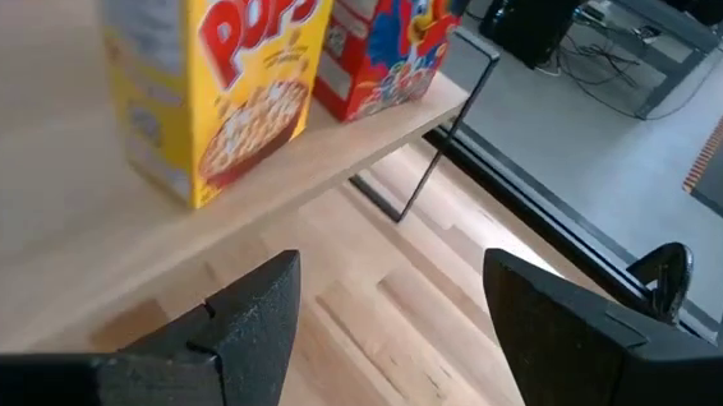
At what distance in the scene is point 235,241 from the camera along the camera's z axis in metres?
0.165

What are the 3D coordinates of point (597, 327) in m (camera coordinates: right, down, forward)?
(0.037, 0.019, 0.065)

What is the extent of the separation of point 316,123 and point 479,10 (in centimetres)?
324.9

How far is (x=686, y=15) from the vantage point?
99.45 inches

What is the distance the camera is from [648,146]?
2.496m

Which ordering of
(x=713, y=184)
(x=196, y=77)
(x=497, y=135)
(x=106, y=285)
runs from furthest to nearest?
1. (x=713, y=184)
2. (x=497, y=135)
3. (x=106, y=285)
4. (x=196, y=77)

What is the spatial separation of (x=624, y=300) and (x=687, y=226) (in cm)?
219.4

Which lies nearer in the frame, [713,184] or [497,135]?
[497,135]

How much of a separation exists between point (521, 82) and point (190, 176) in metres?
2.784

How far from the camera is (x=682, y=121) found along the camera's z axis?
9.286ft

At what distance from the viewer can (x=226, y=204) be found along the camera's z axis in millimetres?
168

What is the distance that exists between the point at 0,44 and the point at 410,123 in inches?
8.08

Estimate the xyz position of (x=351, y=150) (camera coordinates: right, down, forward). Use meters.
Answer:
(-0.005, -0.027, 0.208)

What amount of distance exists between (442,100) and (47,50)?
21.3 centimetres

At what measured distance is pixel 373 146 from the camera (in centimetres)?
21.4

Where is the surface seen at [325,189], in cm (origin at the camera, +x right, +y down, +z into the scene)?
(-1.7, -0.6, 19.6)

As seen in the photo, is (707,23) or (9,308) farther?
(707,23)

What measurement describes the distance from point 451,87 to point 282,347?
0.742 feet

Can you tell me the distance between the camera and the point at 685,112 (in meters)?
2.930

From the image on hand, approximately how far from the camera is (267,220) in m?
0.173

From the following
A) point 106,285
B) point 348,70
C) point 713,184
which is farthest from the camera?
point 713,184

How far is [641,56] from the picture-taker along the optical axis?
2.956 m

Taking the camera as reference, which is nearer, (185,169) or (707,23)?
(185,169)
